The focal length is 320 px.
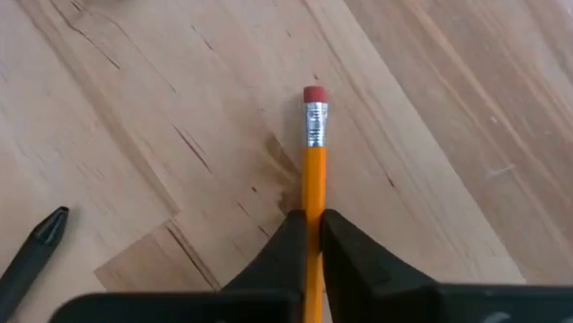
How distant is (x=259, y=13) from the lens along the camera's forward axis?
0.333ft

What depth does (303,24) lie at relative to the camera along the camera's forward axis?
101 mm

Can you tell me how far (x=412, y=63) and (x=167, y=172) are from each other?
3.45 inches

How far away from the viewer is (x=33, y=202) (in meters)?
0.112

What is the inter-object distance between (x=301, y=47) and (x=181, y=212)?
0.223 ft

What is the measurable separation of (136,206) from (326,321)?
0.252 feet

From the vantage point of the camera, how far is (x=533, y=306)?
1.38 inches

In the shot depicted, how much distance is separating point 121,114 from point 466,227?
0.121 meters

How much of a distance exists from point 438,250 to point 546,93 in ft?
0.193

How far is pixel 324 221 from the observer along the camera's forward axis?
0.094 m

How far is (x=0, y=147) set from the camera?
11.1 centimetres

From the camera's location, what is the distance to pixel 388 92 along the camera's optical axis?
101mm

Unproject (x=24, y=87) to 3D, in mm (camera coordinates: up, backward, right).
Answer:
(26, -109, -91)

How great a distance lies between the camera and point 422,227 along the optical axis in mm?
103

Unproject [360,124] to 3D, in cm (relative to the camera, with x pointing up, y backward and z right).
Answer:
(1.2, -10.2, 2.4)

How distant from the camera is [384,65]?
100mm

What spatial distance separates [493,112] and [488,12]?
3.1cm

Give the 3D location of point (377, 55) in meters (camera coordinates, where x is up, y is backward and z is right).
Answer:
(0.033, -0.100, 0.029)
